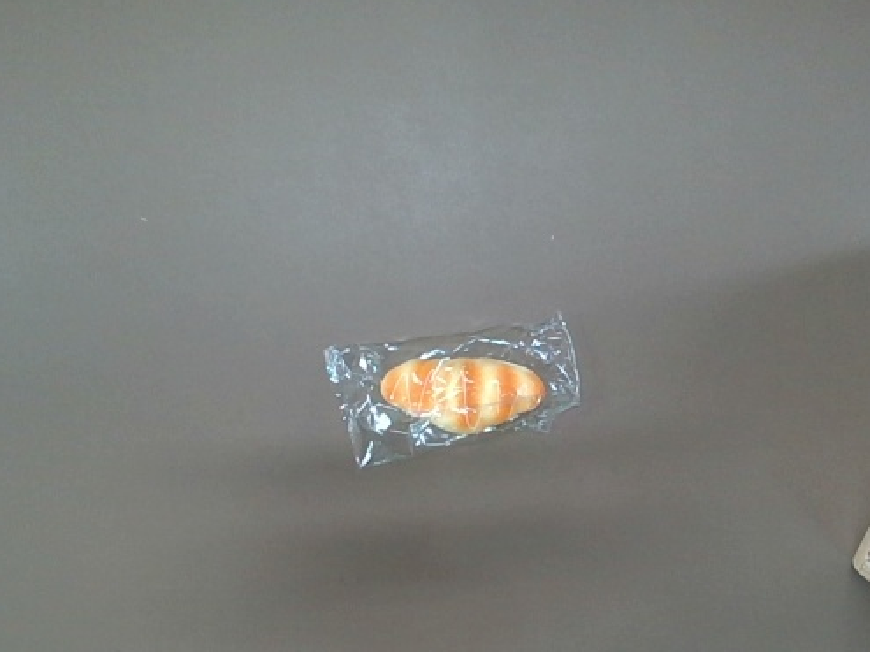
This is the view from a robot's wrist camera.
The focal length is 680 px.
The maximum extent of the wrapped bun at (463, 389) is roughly 132mm.
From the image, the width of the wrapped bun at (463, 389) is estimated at 62mm.
